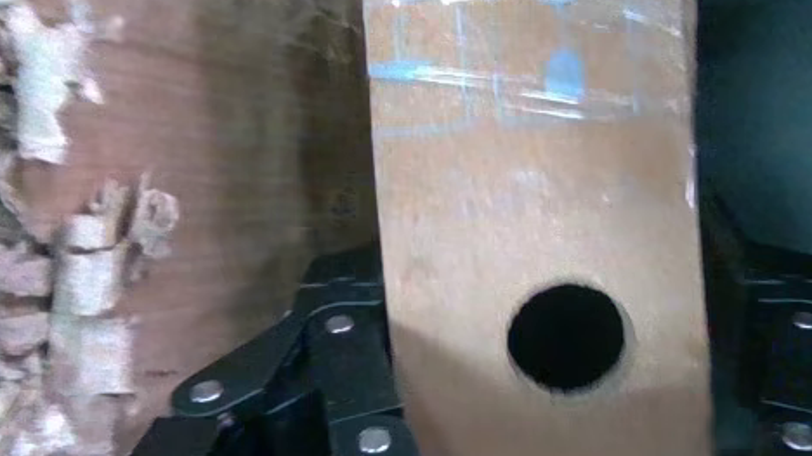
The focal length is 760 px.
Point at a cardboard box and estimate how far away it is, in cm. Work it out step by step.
Pixel: (528, 130)
Opposite edges: (376, 185), (695, 165)
Size in pixels = sqrt((695 - 376)**2 + (185 - 165)**2) = 320 px
Actual size ~ 5.4 cm
Depth = focal length * actual size / size in pixels = 760 * 5.4 / 320 = 12.8 cm
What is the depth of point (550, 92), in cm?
12.7
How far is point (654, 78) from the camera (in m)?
0.125
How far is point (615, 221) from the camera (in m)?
0.126
